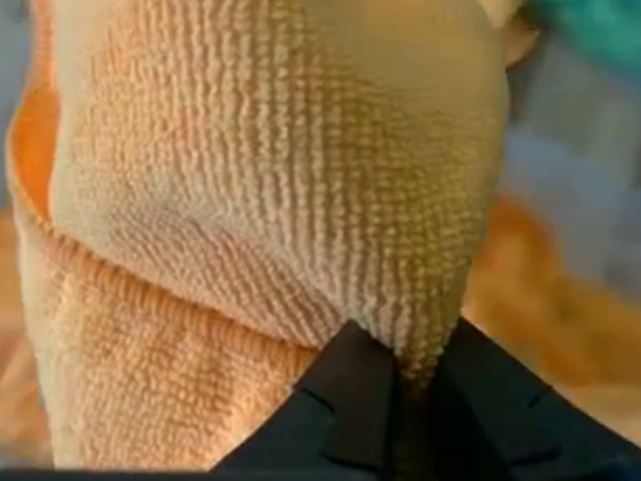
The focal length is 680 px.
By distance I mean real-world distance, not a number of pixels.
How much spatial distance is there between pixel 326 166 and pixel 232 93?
1.8cm

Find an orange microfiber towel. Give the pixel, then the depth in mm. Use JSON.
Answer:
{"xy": [276, 132], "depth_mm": 96}

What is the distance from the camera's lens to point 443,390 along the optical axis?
0.254 feet

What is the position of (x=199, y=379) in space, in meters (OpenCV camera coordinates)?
(-0.021, 0.024, 0.119)

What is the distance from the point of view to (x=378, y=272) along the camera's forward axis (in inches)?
3.64

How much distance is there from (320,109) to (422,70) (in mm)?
25

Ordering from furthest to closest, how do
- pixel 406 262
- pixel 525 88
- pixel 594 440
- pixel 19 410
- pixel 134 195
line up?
1. pixel 525 88
2. pixel 19 410
3. pixel 134 195
4. pixel 406 262
5. pixel 594 440

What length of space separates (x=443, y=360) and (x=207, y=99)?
5.1 cm

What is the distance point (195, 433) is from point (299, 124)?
5.9cm

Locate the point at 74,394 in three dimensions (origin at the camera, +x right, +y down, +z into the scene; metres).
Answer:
(-0.047, 0.030, 0.132)

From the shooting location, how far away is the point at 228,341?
0.116 metres

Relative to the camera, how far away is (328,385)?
0.246 feet

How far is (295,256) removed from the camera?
0.321 feet

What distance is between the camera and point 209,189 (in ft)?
0.335

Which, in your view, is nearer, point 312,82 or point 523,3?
point 312,82

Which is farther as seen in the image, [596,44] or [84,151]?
[596,44]

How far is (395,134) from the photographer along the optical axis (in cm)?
9.9

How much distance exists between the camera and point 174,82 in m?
0.104
